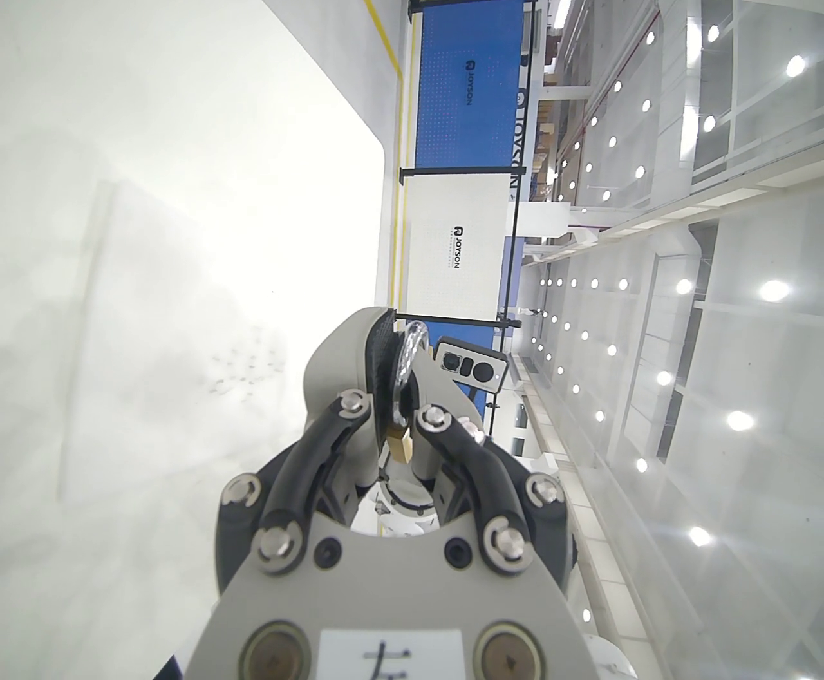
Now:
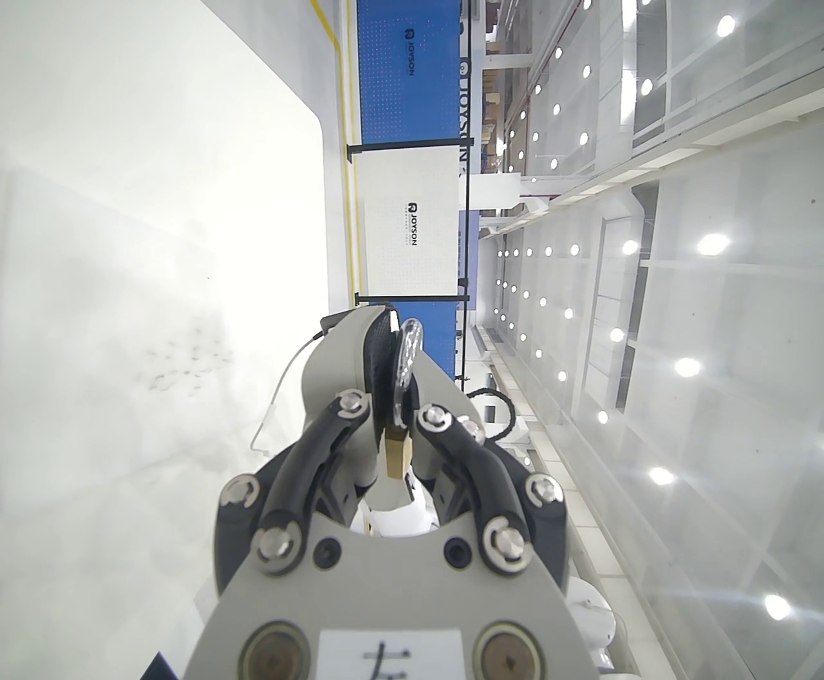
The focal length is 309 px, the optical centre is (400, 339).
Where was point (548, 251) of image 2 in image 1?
[594, 283]
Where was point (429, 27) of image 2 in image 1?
[489, 59]
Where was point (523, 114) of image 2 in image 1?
[577, 145]
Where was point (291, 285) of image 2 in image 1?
[342, 302]
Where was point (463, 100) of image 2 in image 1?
[517, 129]
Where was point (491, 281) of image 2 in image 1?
[531, 309]
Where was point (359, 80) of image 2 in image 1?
[417, 107]
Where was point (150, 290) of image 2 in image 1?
[223, 300]
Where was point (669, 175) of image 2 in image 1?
[729, 215]
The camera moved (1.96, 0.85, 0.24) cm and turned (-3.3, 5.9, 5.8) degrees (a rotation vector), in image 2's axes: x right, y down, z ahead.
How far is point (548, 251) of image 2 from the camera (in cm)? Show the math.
Match in image 1: (594, 283)
Lens distortion: small
Corrected for the turn = (594, 283) rotated by (3.3, -5.9, -5.8) degrees = (547, 251)
Shift in x = 547 - 548 = -1 px, too small to triangulate
Depth: about 801.4 cm
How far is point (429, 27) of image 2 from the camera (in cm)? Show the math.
Match in image 1: (489, 59)
Lens distortion: too large to triangulate
Depth: about 246.3 cm
